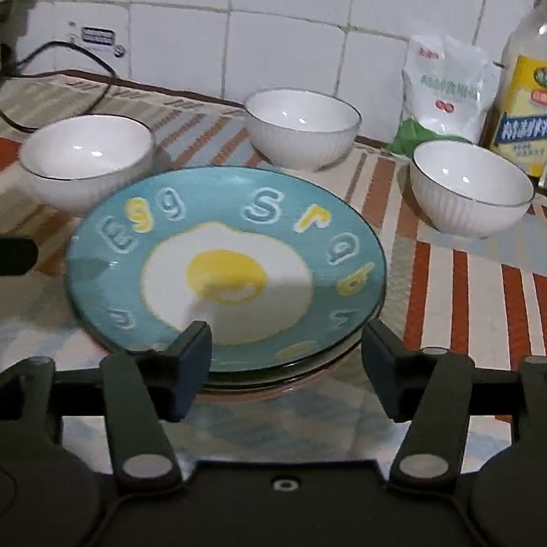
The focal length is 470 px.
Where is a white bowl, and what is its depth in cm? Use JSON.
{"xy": [310, 135], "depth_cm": 41.6}
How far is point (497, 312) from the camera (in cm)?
33.4
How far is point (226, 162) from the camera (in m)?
0.475
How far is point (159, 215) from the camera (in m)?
0.335
